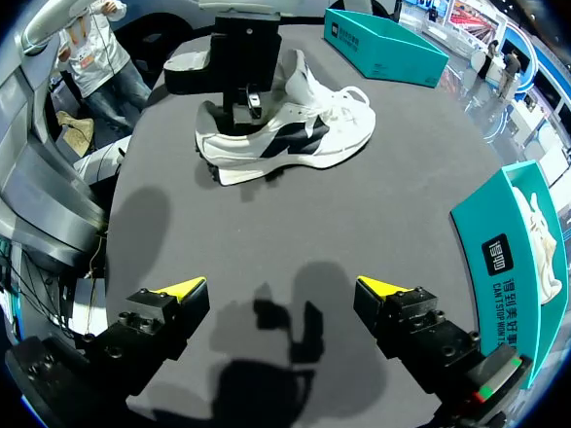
Give me the range from the camera to the shoe at column 292, row 129. A rough figure will do. Answer: around 26 centimeters
Give me the range from the camera to the worktop at column 374, row 218. A rough figure will do. Answer: around 28 centimeters
Give me the range from the camera to the spot at pixel column 382, row 245. A rough figure will do. Answer: around 26 centimeters
Give me the range from the camera to the spot at pixel column 311, row 331. A rough figure will do. Answer: around 22 centimeters
